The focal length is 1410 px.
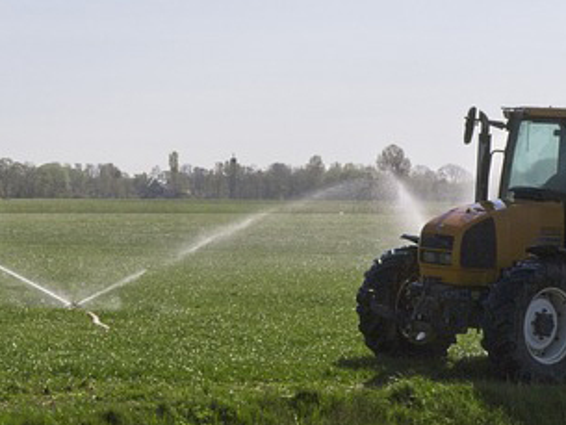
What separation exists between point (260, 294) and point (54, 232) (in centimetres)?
4160

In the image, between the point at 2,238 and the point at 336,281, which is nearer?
the point at 336,281

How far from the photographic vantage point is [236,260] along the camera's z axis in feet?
147

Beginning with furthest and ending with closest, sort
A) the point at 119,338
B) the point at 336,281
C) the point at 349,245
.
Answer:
the point at 349,245
the point at 336,281
the point at 119,338

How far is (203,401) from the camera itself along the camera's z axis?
14660mm

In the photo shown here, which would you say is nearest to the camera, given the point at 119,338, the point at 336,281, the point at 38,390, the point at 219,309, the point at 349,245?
the point at 38,390

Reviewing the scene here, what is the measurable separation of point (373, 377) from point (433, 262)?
150 cm

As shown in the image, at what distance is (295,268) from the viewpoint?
40.3 m

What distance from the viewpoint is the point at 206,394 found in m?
15.1

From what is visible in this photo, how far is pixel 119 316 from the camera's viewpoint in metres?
23.8

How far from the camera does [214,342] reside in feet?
65.6

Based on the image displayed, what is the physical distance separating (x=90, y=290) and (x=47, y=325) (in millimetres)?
9501

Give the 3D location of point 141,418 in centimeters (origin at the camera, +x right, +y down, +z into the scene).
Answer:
(-141, 206, 1408)

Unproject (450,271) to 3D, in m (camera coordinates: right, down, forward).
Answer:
(1.90, 0.68, 16.36)

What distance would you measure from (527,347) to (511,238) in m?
1.28

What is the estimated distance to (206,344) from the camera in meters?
19.7

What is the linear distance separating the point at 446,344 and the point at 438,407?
8.71 ft

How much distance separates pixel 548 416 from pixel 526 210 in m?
2.55

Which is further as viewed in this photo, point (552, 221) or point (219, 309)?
point (219, 309)

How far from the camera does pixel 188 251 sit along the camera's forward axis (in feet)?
169

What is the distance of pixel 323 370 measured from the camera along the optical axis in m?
17.1

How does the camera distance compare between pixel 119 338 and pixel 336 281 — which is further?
pixel 336 281

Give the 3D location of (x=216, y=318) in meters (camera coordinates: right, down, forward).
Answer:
(-1.13, 1.78, 23.69)
